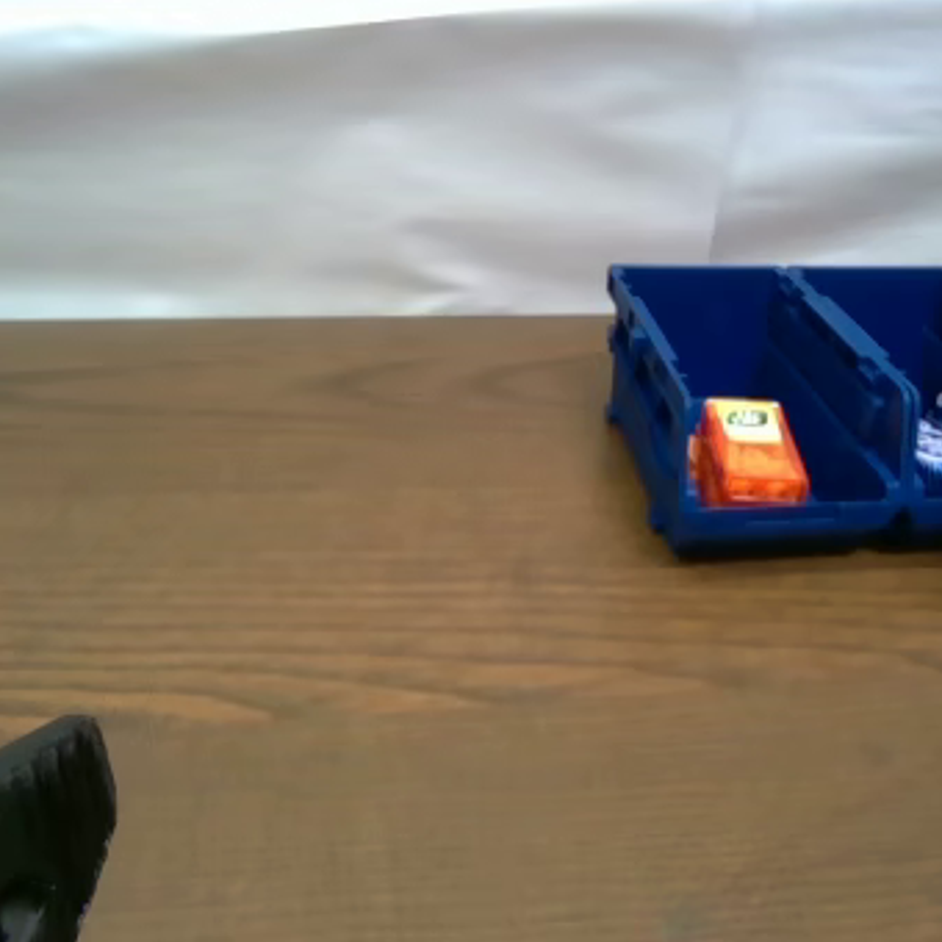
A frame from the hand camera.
For the orange candy, the width is five centimetres.
The orange candy appears at a camera distance of thirty-nine centimetres.
